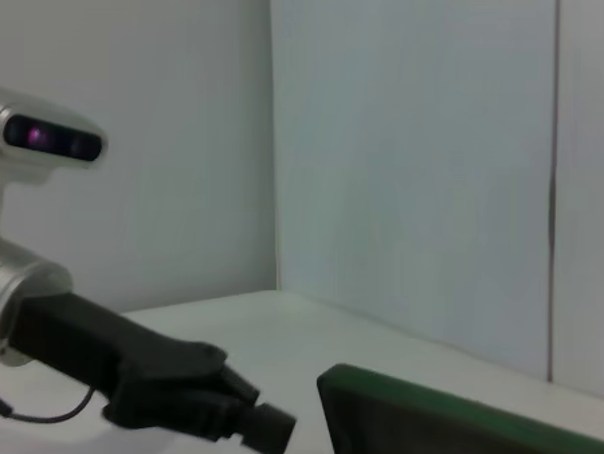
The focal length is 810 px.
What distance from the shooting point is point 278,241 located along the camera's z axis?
3.051 ft

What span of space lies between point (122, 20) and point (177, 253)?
250 mm

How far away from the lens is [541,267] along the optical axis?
610 mm

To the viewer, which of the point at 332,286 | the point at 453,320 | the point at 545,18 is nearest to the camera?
the point at 545,18

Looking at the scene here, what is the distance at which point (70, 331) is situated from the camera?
38.7 cm

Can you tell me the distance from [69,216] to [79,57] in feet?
0.52

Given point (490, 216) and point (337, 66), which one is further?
point (337, 66)

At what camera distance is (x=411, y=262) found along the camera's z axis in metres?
0.74

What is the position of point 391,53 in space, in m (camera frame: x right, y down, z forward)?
(0.079, -0.154, 0.724)

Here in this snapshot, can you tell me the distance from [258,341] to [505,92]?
31.1 cm

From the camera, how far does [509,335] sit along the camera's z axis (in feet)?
2.12

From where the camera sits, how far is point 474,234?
664 mm

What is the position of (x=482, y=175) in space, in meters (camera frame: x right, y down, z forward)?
(0.143, -0.041, 0.649)

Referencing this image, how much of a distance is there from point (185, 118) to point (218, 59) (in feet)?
0.24

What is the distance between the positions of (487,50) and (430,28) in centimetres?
6.8

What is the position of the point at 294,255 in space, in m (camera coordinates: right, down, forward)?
(-0.008, 0.032, 0.900)

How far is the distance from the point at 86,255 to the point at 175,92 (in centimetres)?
19.4

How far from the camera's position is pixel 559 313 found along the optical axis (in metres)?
0.60

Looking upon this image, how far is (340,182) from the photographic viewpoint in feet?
2.66

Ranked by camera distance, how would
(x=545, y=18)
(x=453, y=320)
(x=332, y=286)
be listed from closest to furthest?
1. (x=545, y=18)
2. (x=453, y=320)
3. (x=332, y=286)

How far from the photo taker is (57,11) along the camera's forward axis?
0.77 metres

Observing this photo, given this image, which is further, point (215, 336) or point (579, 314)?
point (215, 336)

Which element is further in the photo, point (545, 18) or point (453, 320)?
point (453, 320)
